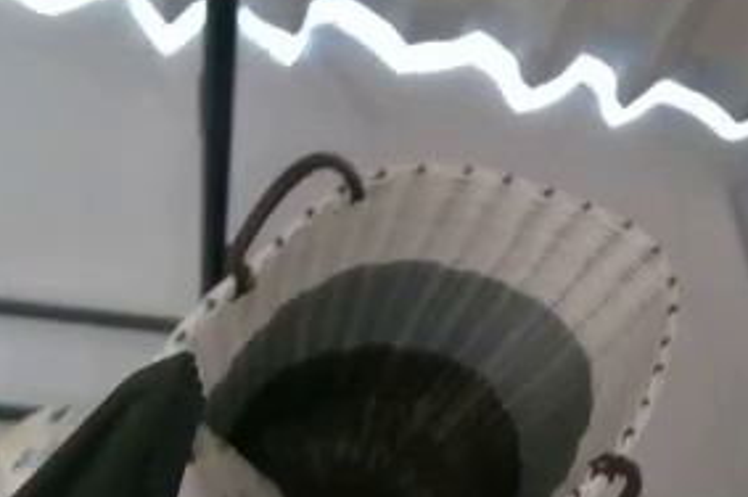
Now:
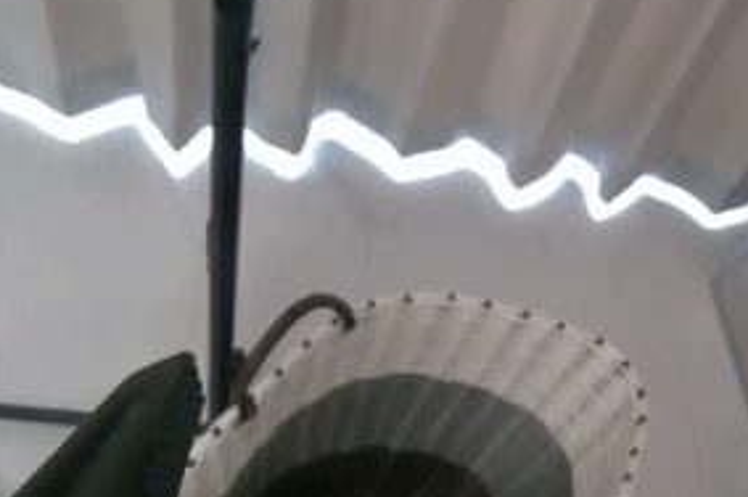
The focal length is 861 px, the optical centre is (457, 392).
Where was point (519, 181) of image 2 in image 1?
[531, 80]
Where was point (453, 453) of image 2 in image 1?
[463, 353]
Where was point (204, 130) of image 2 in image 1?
[197, 2]
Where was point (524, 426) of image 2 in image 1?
[541, 323]
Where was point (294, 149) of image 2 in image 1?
[292, 28]
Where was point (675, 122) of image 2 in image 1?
[696, 24]
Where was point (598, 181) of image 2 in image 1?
[615, 83]
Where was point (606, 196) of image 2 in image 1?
[623, 101]
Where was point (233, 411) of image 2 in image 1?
[229, 282]
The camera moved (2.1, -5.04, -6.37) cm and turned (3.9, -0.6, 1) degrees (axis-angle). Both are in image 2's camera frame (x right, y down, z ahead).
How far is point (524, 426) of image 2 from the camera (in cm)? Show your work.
Same point in image 1: (541, 323)
Lens distortion: small
With the camera's turn undone = (541, 323) rotated by (-3.9, 0.6, -1) degrees = (549, 380)
Disparity in y = 380 - 426 = -46 px
Pixels from centre = 380 - 392 = -12 px
Depth = (focal length · move down - pixels from centre · move ahead) / disparity = (861 · (-5.04) - (-12) · (-6.37)) / (-46) = (-4339.44 - 76.44) / (-46) = -4415.88 / (-46) = 96.0 cm
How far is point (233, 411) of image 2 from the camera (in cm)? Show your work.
Same point in image 1: (229, 282)
Lens distortion: small
With the camera's turn undone = (229, 282) rotated by (-3.9, 0.6, -1) degrees = (239, 345)
Disparity in y = 345 - 411 = -66 px
Pixels from centre = 345 - 392 = -47 px
Depth = (focal length · move down - pixels from centre · move ahead) / disparity = (861 · (-5.04) - (-47) · (-6.37)) / (-66) = (-4339.44 - 299.39) / (-66) = -4638.83 / (-66) = 70.3 cm
